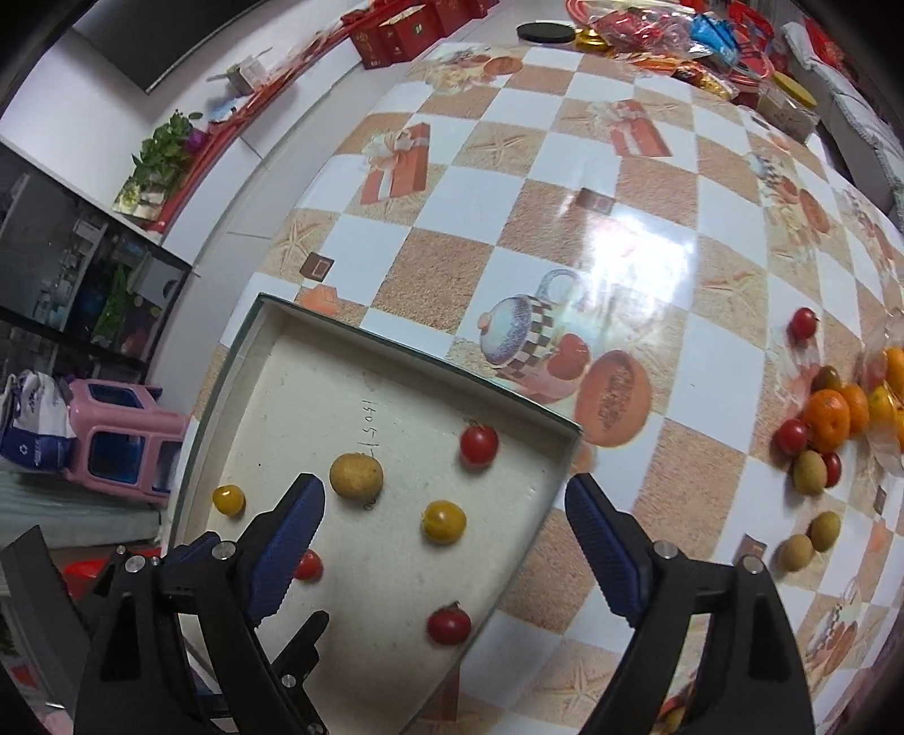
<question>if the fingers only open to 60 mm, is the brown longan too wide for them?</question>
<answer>No</answer>
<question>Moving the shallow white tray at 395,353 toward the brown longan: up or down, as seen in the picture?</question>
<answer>Down</answer>
